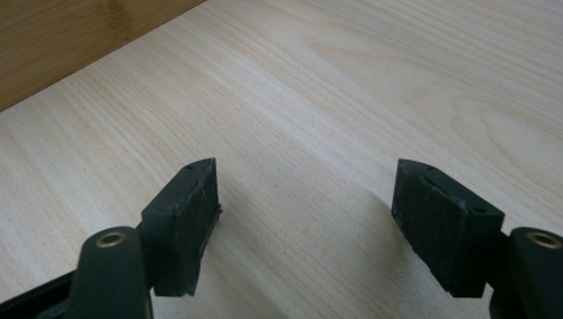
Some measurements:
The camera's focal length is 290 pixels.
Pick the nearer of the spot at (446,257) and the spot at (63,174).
the spot at (446,257)
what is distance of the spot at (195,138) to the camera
approximately 5 inches
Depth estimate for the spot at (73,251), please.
approximately 4 inches
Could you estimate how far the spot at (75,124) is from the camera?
approximately 5 inches
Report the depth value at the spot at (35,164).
approximately 5 inches
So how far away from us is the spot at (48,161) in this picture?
approximately 5 inches
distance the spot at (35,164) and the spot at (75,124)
approximately 1 inch
